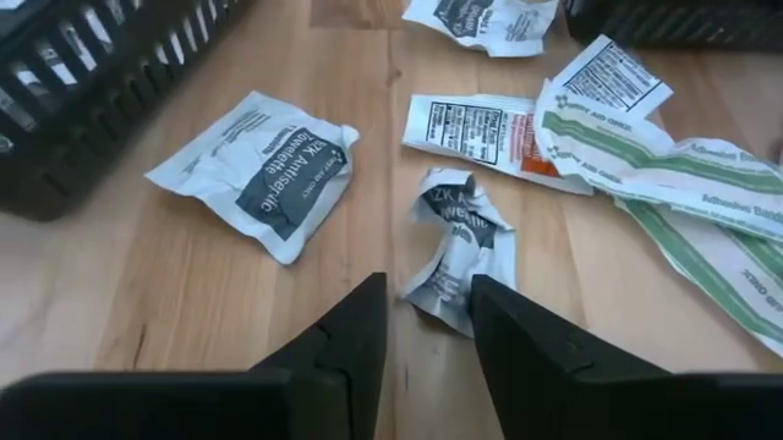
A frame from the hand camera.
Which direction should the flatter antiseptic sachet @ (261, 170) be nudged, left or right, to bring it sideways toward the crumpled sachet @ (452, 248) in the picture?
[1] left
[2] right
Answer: [2]
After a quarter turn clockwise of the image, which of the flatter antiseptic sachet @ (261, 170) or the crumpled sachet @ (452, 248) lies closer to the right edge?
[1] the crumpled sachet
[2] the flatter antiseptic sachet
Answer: [2]
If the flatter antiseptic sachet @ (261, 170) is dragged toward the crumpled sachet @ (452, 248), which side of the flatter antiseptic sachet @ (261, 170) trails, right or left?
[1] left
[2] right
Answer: [1]
